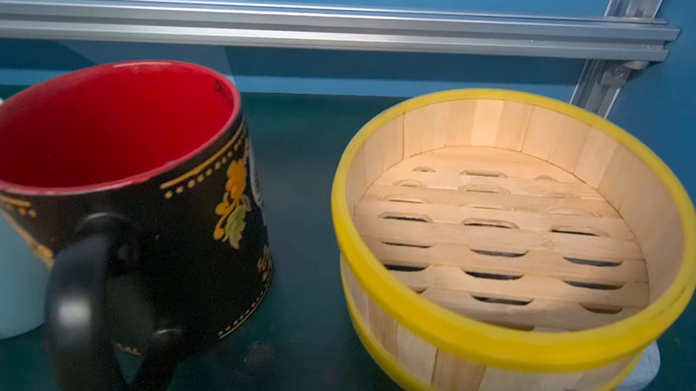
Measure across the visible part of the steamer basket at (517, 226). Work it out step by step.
True span ≈ 18.5 cm
Edge pixels: (388, 374), (606, 121)
Span in pixels = √((606 − 388)² + (374 − 121)²) = 334 px
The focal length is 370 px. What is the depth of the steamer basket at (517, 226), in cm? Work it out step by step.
Distance = focal length × true span ÷ span in pixels = 370 × 18.5 ÷ 334 = 20.5 cm
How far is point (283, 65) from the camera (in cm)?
39.7
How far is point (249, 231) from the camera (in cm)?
19.5
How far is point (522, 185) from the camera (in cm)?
23.7
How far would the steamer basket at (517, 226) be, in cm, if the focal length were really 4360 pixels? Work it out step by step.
Distance = focal length × true span ÷ span in pixels = 4360 × 18.5 ÷ 334 = 241.5 cm
